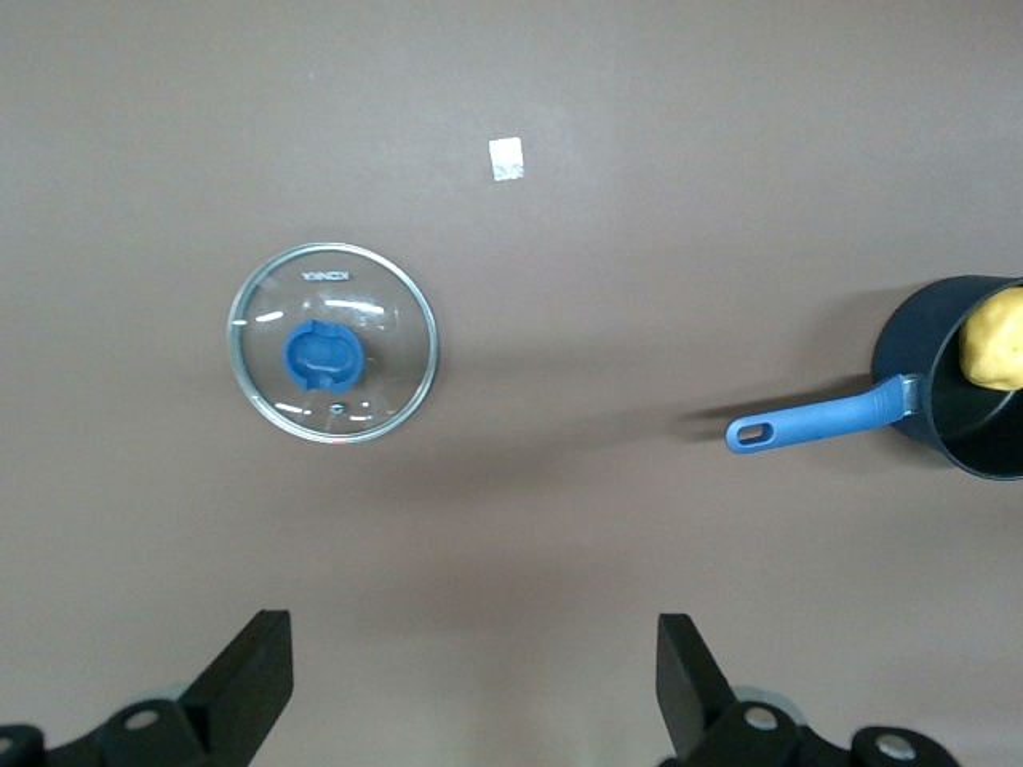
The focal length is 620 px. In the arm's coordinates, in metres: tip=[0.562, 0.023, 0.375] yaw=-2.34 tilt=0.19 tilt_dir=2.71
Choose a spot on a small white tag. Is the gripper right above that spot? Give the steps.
Small white tag: pixel (505, 158)
Spot straight below the gripper: (474, 346)
Error right in the picture: about 0.031 m
Error up in the picture: about 0.151 m
Picture right, in the arm's axes = (cos(yaw), sin(yaw)) = (cos(-2.34), sin(-2.34)) = (-0.696, -0.718)
Picture up, in the arm's axes = (-sin(yaw), cos(yaw)) = (0.718, -0.696)
Move = error right * picture right + error up * picture up = 0.031 * (-0.696, -0.718) + 0.151 * (0.718, -0.696) = (0.087, -0.127) m
Goal = tip + move = (0.562, 0.023) + (0.087, -0.127) = (0.649, -0.104) m
Length of the move = sqrt(0.087^2 + (-0.127)^2) = 0.154 m
Lined up (within 0.02 m)? 0.154 >= 0.02, so no
